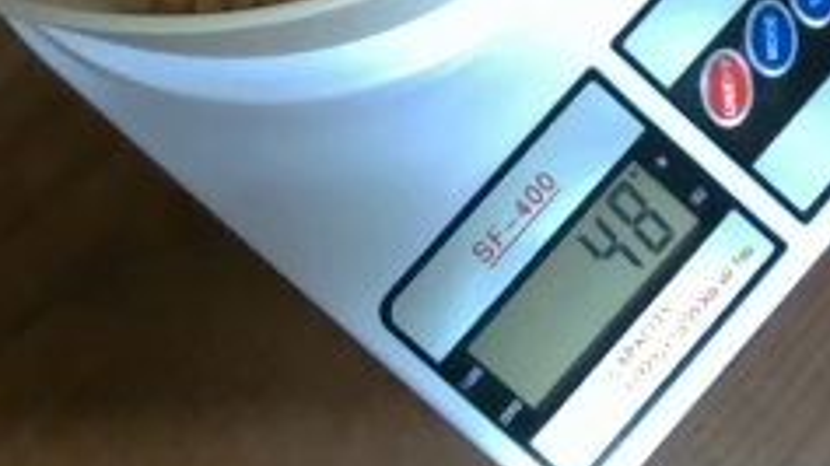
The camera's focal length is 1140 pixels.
Input: Someone sees this photo directly on a screen. Which half, right or left, should they look at to find the red button seen at (723,71)?
Output: Right
Input: Suppose the left side of the image were blacked out. Would the display seen at (628,236) be hidden?
Output: No
